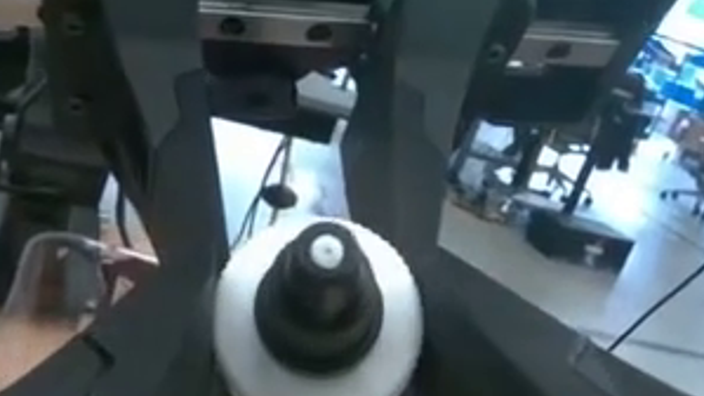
Question: Tell me how far into the scene the white cap at pixel (314, 319) sits, measured from the camera. (Unit: cm) Format: JSON
Answer: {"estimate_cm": 8.8}

Question: Does point (93, 328) sit beyond the 5.4 cm mark from the camera? Format: JSON
Answer: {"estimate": true}

Question: Can you tell if point (194, 201) is more than 6 cm away from the camera? Format: JSON
Answer: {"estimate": true}

Question: Determine whether point (493, 55) is located at a distance greater than 41 cm from the camera. Format: JSON
Answer: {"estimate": false}

Question: In this picture, how far from the camera is point (97, 328)? (Unit: cm) Format: JSON
Answer: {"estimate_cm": 7.5}

